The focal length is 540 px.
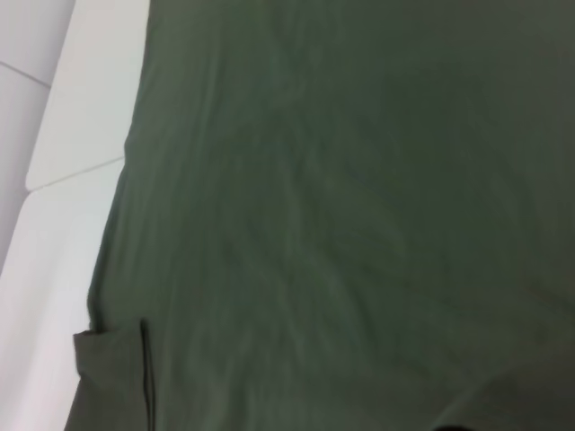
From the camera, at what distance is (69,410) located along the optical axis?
0.51 m

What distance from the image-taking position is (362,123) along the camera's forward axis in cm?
37.2

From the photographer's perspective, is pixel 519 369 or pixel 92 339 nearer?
pixel 519 369

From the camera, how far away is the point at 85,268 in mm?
582

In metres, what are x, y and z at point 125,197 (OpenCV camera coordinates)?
(-0.174, -0.021, 0.567)

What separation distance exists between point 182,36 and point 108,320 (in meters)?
0.31

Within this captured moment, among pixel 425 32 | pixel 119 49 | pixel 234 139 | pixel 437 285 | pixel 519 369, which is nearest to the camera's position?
pixel 519 369

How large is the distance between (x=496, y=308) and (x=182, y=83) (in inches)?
15.95

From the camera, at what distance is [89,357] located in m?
0.50

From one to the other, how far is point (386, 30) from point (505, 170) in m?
0.15

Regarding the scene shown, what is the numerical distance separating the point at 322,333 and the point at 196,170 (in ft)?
0.73

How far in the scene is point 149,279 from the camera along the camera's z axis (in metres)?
0.49

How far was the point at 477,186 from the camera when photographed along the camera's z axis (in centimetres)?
29.8

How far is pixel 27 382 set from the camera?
1.928 feet

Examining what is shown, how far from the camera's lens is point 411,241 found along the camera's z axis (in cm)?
31.5

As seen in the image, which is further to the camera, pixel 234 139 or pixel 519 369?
pixel 234 139

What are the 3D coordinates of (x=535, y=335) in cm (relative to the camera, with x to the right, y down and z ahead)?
(11.2, 5.4, 25.3)

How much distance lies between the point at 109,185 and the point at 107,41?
0.25 metres

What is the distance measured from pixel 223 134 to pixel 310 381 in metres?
0.24

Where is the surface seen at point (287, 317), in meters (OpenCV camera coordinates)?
(-0.003, 0.066, 0.361)

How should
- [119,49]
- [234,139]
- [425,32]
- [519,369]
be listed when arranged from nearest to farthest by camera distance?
[519,369]
[425,32]
[234,139]
[119,49]

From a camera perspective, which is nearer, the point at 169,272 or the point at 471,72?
the point at 471,72

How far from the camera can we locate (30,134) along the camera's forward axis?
0.85m
